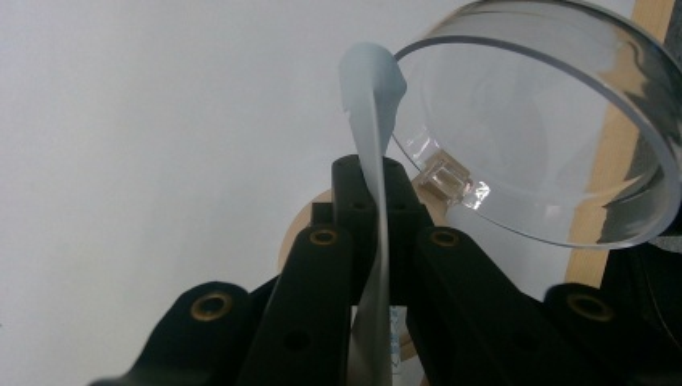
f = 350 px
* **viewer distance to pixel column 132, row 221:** 10.0 inches
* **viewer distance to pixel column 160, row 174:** 10.0 inches
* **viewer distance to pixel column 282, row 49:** 10.1 inches
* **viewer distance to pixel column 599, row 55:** 2.7 inches
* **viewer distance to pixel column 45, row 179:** 10.2 inches
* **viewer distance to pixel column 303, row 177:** 9.8 inches
